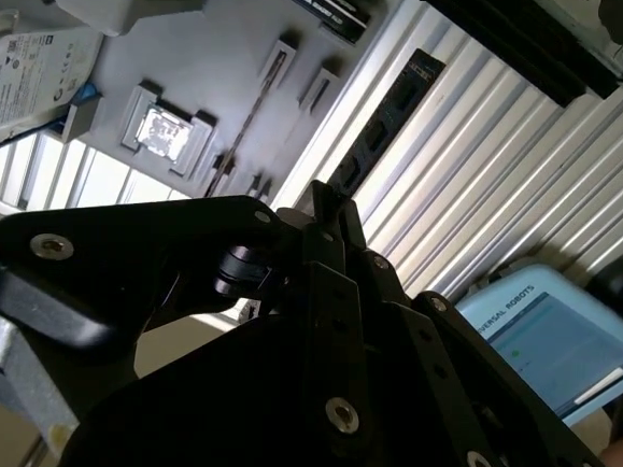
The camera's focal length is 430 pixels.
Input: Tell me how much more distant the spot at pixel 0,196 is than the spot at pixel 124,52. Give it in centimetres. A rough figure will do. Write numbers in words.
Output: seven centimetres
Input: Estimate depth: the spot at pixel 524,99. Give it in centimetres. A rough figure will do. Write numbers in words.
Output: thirty-three centimetres
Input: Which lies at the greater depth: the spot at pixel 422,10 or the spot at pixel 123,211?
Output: the spot at pixel 422,10
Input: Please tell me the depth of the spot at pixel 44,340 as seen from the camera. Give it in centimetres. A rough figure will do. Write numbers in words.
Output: seven centimetres
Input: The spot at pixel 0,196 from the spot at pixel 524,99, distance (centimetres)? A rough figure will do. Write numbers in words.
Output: forty-seven centimetres
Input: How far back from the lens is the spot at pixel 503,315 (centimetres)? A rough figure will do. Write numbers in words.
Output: forty centimetres
